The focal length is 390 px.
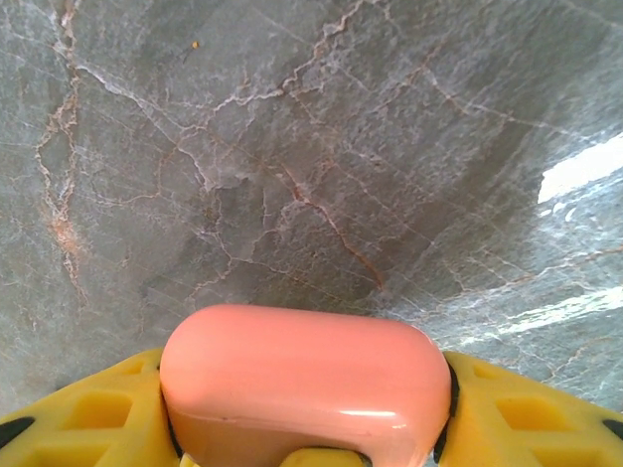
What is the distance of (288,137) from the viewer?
0.084m

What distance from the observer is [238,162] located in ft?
0.300

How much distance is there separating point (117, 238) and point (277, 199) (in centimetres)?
5.8

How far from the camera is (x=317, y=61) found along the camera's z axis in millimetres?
73

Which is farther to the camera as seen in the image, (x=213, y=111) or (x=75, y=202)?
(x=75, y=202)

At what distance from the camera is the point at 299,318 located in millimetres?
77

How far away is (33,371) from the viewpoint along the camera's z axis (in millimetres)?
204

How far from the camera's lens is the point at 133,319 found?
0.482 ft

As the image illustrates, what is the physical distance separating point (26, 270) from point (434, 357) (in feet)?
0.488

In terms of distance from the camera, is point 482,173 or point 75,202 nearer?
point 482,173

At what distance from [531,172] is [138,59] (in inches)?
3.31

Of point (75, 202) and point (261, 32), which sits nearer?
point (261, 32)

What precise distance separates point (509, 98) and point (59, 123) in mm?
104

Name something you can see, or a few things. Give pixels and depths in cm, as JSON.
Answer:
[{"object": "salmon-pink charging case", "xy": [306, 376], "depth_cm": 6.8}]

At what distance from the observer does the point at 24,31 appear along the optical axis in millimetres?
84

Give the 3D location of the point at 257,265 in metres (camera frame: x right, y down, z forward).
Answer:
(-0.015, 0.009, 0.112)

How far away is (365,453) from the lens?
0.229 ft

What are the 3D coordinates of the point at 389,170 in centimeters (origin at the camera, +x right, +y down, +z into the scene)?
(1.7, -1.4, 8.3)
